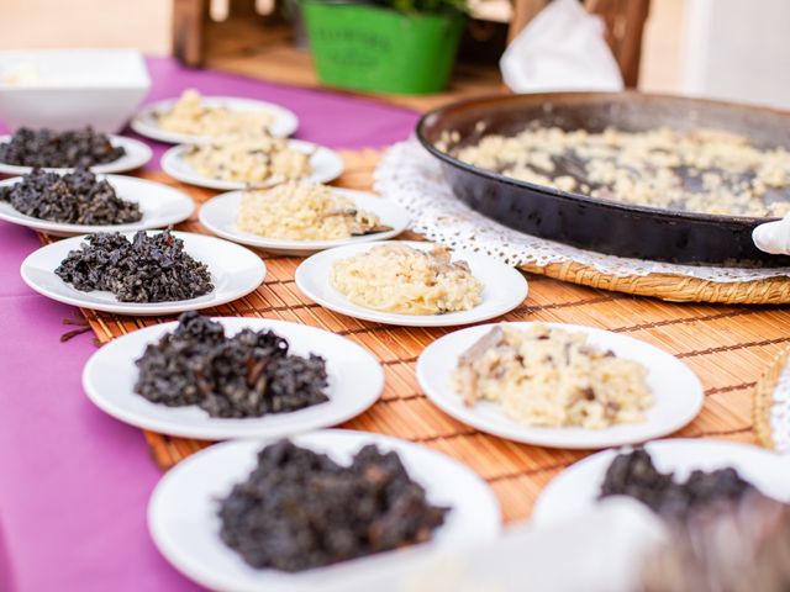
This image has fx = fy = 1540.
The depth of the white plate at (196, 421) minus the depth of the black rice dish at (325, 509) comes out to 11.9 centimetres.
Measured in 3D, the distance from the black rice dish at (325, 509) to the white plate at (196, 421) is 14.7 centimetres.
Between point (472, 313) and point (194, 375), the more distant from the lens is point (472, 313).
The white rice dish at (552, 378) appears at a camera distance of 91.2 centimetres.
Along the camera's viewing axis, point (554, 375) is 91.3 centimetres out.
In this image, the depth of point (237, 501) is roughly 77.4 centimetres.
